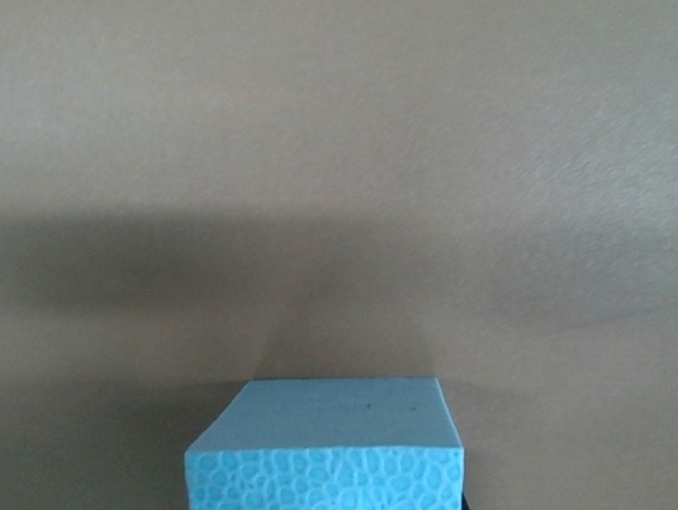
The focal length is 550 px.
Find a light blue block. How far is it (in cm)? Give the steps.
Pixel: (328, 482)
Opposite edges: (190, 509), (459, 509)
Size in pixels = 459 - 190 = 269 px
Real size ≈ 5.6 cm
Distance from the camera = focal length * real size / size in pixels = 550 * 5.6 / 269 = 11.4 cm
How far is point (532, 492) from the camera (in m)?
0.17
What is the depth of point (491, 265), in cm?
16.4
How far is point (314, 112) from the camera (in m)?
0.16
